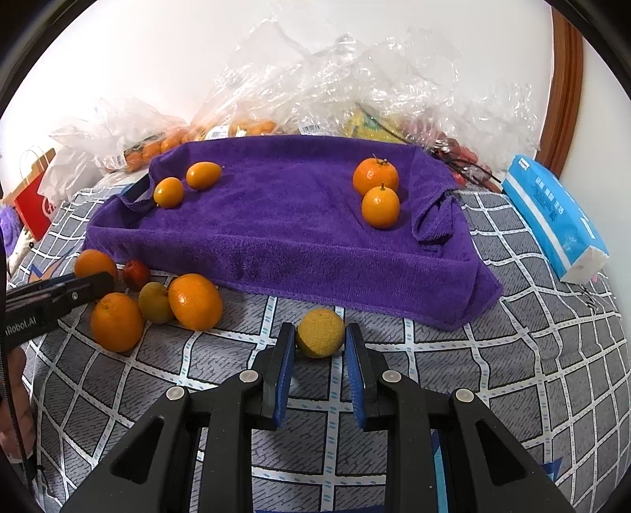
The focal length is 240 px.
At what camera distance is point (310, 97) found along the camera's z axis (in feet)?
0.98

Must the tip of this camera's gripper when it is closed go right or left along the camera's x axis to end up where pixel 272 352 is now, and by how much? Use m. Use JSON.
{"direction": "left", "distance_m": 0.020}

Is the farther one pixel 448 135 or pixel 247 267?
pixel 448 135

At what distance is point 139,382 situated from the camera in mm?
103

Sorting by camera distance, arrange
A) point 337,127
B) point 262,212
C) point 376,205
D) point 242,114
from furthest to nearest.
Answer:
point 242,114 > point 337,127 > point 262,212 > point 376,205

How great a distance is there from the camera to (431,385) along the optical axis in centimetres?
10.8

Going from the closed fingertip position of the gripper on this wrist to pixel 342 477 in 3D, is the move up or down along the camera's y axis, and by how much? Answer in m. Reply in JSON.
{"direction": "down", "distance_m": 0.059}

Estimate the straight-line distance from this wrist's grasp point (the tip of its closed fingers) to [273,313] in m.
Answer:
0.04

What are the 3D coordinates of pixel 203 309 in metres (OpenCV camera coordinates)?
(-0.065, 0.023, 0.122)

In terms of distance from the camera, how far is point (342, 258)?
0.13 meters

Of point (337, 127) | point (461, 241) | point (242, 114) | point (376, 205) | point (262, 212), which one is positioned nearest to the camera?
point (461, 241)

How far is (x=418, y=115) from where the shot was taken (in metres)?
0.25

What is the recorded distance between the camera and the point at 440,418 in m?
0.06

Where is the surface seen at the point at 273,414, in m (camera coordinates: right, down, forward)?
(-0.014, 0.045, 0.065)

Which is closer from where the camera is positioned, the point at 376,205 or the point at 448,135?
the point at 376,205

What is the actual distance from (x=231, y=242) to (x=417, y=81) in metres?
0.28

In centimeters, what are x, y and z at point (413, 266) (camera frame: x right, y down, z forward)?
(5.0, -0.1, 12.5)

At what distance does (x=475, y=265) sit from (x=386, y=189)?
0.09 m

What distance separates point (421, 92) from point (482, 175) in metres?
0.14

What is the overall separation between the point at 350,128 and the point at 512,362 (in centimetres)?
31.7

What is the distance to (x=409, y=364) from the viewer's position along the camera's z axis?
0.390 feet

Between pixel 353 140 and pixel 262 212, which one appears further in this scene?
pixel 353 140

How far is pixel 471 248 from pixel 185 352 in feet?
0.61

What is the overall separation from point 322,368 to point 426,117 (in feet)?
1.00

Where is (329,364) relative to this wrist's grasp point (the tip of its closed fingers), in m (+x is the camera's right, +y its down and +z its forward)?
(0.003, 0.013, -0.010)

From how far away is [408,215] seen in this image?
0.20m

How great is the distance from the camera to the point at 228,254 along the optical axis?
139 mm
